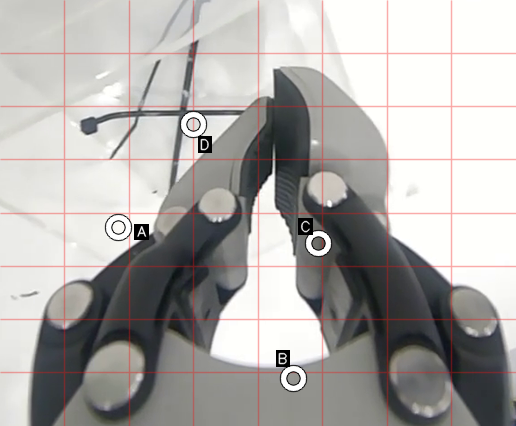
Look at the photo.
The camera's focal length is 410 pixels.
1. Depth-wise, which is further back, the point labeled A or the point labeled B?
the point labeled A
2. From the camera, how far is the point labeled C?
0.087 meters
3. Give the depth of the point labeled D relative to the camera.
0.153 meters
